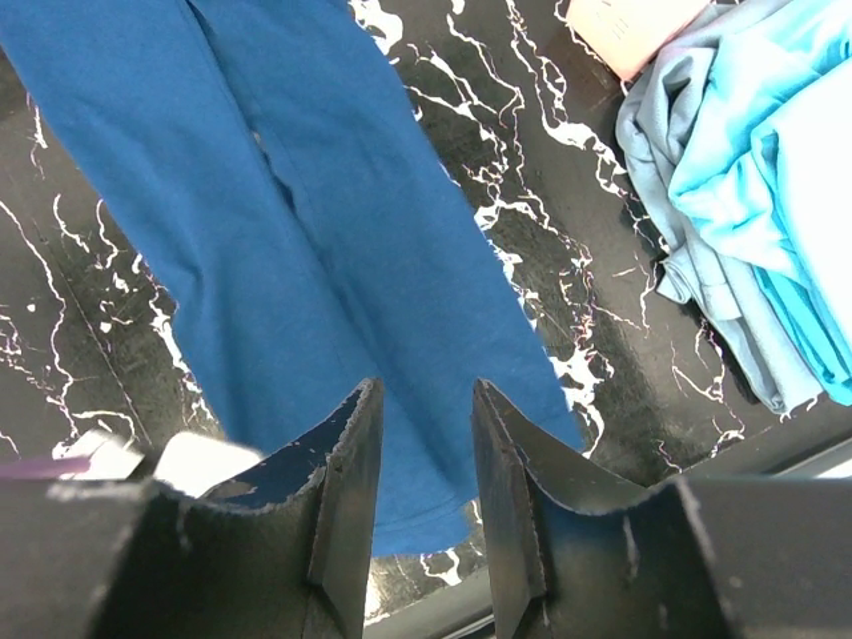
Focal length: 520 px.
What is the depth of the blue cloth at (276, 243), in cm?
32.1
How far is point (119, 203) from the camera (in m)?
0.318
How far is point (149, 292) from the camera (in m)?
0.333
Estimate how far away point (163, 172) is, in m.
0.314
